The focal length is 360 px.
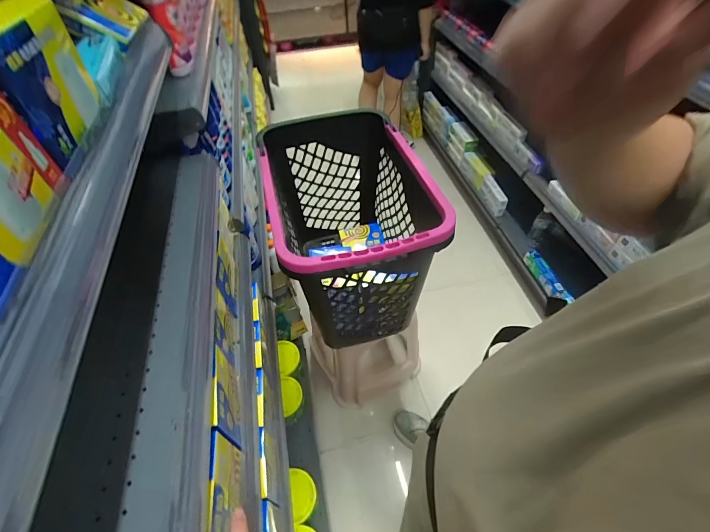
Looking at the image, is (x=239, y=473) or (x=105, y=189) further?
(x=239, y=473)

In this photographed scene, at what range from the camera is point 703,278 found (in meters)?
0.20

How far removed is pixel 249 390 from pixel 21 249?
589 millimetres

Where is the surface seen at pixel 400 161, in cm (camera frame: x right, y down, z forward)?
(12.0, -27.2, 93.0)

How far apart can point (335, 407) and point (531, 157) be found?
1.30m

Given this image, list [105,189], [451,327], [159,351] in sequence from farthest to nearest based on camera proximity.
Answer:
[451,327]
[159,351]
[105,189]

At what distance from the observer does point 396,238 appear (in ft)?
3.38

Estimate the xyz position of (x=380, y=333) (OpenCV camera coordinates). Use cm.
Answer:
(7.2, 19.4, 103.3)

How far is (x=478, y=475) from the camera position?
0.868 feet

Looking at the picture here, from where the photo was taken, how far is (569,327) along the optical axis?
277 mm

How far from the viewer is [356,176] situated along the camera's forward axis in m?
1.17

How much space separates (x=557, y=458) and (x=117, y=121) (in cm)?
48.4

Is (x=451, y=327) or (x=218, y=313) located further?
(x=451, y=327)

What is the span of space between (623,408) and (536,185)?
60.45 inches

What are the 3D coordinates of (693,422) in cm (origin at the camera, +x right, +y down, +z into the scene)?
(15.6, 7.2, 16.4)

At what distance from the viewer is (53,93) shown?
27.9 cm

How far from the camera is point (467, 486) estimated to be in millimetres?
271

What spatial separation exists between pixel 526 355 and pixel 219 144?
0.89 m

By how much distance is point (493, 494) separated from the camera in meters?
0.25

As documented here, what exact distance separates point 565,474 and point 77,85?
0.48m

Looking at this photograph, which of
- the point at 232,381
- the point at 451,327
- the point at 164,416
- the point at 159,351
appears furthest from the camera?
the point at 451,327

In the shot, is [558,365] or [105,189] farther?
[105,189]

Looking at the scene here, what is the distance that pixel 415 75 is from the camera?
7.371ft
